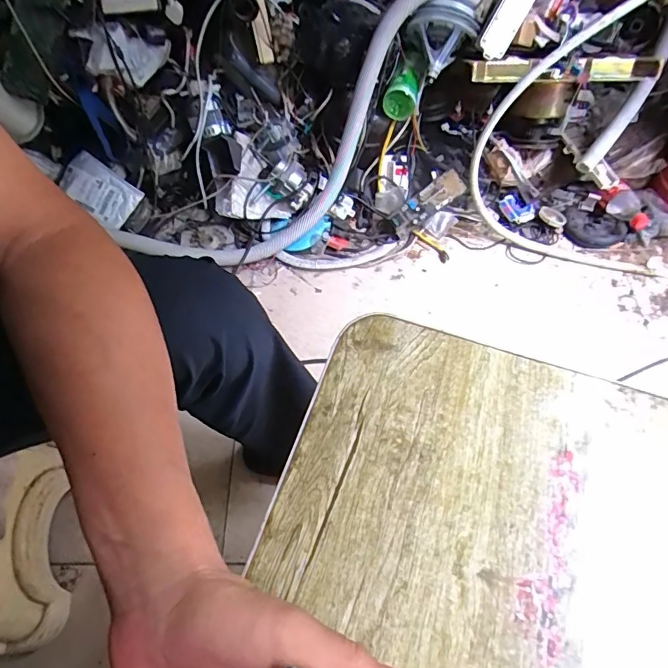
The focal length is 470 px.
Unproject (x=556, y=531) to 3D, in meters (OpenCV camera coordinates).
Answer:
(0.149, 0.133, 0.316)

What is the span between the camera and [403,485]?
13.04 inches

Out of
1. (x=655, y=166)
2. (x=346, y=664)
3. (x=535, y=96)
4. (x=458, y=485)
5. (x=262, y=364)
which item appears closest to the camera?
(x=346, y=664)

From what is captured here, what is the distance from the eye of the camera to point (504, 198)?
1079 mm

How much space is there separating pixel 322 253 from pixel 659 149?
0.763 meters

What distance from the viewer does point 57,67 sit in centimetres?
85.2

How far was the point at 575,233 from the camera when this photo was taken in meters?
1.072

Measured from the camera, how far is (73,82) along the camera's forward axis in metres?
0.868

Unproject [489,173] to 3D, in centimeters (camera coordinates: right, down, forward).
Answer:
(34.6, -35.7, 104.7)

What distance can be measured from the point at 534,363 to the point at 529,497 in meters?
0.109

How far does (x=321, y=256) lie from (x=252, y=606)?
871 millimetres

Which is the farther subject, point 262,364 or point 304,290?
point 304,290

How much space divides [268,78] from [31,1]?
0.458 metres

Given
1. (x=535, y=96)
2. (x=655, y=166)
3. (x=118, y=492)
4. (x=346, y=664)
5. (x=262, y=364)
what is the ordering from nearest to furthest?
(x=346, y=664) → (x=118, y=492) → (x=262, y=364) → (x=535, y=96) → (x=655, y=166)

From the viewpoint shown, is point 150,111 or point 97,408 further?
point 150,111

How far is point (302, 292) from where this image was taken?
100.3cm

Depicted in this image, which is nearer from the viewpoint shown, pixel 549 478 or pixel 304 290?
pixel 549 478

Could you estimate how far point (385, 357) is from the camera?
0.385m

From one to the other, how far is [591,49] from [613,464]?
0.935m

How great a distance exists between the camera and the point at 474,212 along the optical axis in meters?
1.069

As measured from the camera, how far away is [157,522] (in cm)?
24.1

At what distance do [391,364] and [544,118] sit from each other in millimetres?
863

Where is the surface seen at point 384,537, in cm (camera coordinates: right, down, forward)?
(3.3, 13.5, 31.3)
